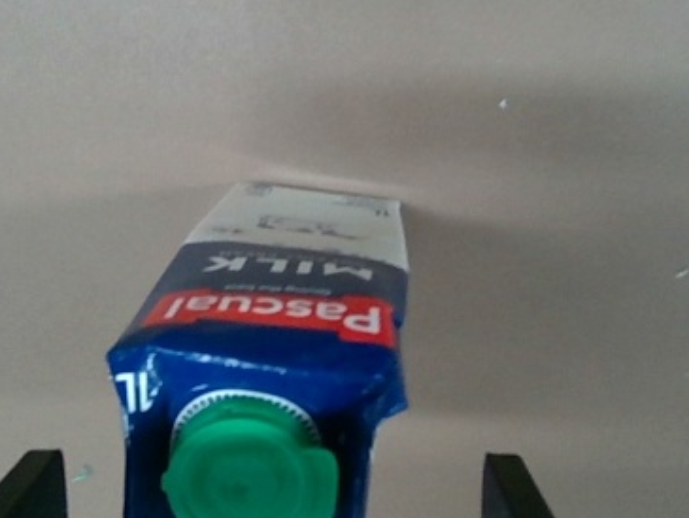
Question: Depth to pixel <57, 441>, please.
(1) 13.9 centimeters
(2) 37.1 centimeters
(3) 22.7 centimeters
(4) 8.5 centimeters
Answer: 2

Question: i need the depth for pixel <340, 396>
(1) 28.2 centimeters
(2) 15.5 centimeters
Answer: 2

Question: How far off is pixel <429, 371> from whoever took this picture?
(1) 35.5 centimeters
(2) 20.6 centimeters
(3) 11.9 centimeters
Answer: 1

